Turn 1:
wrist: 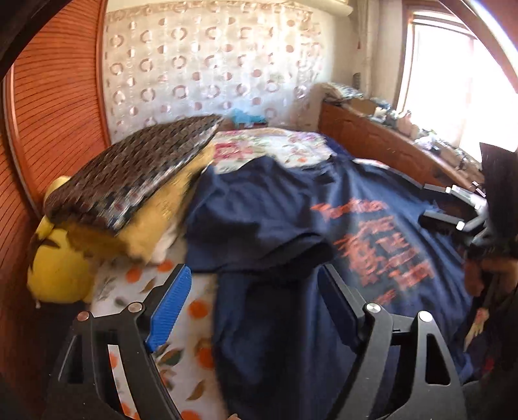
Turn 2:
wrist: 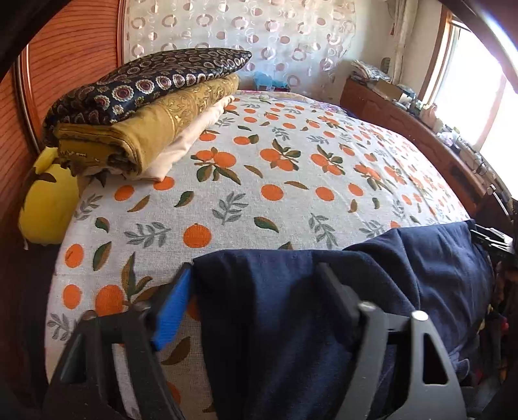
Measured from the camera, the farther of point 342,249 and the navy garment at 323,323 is point 342,249.
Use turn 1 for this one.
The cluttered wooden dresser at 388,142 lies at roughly 1.289 m from the camera.
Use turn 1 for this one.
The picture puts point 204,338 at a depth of 0.150 m.
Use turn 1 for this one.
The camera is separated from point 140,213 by 0.164 m.
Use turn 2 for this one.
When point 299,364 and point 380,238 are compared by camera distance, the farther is point 380,238.
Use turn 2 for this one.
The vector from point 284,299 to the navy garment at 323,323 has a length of 0.026 m.
